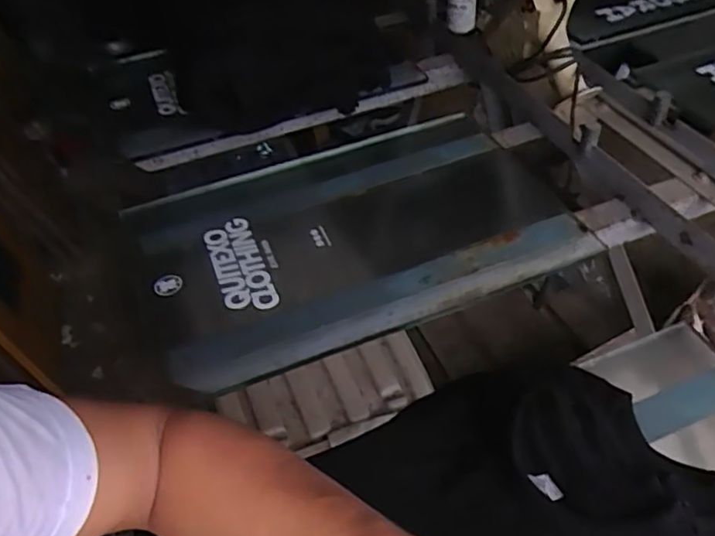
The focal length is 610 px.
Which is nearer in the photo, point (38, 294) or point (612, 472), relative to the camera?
point (612, 472)

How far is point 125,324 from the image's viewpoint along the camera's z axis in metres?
2.06

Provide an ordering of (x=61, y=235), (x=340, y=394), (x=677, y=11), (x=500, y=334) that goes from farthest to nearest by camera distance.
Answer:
1. (x=61, y=235)
2. (x=500, y=334)
3. (x=677, y=11)
4. (x=340, y=394)

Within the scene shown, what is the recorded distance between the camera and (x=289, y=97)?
1158 mm

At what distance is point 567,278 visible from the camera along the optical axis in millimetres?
2126

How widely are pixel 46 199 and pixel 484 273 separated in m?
1.74

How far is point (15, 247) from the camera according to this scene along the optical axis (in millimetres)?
2089

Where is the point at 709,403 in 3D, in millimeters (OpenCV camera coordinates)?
(387, 149, 646)

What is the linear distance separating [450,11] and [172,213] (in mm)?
904

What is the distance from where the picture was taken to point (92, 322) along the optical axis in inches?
80.02

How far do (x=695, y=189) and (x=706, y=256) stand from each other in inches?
7.43

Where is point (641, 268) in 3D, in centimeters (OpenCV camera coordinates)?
(104.0, 0.1, 219.2)

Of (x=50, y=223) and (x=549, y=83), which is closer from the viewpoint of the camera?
(x=549, y=83)

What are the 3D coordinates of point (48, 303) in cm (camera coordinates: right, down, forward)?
(-111.6, 13.3, 224.7)

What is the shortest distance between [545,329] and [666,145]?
0.91 m

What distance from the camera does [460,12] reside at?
4.937ft

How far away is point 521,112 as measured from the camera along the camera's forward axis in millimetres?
1302

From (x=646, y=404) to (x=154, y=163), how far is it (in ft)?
3.09

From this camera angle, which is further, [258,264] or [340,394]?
[340,394]

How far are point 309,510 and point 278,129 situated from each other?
3.243ft

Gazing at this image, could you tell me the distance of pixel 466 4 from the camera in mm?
1497

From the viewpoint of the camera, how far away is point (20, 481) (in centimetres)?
28.8

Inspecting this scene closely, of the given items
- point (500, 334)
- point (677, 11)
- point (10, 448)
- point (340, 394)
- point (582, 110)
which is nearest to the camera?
point (10, 448)
